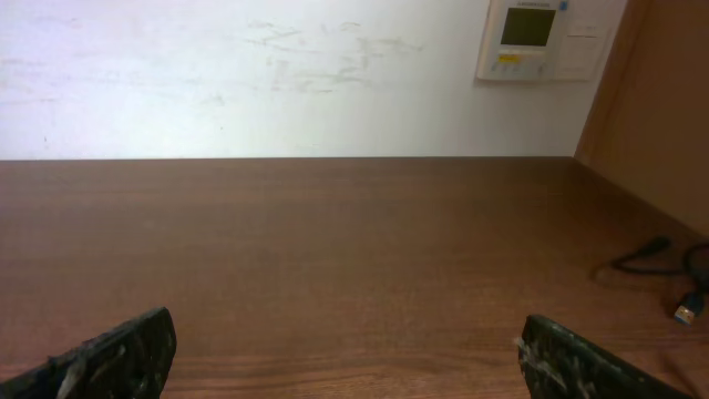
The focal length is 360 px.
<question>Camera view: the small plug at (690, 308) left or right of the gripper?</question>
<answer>Right.</answer>
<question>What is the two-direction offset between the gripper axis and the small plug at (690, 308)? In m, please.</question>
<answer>Right: 0.323 meters, down: 0.166 meters.</answer>
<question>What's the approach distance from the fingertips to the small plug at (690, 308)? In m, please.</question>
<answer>0.197 meters.</answer>
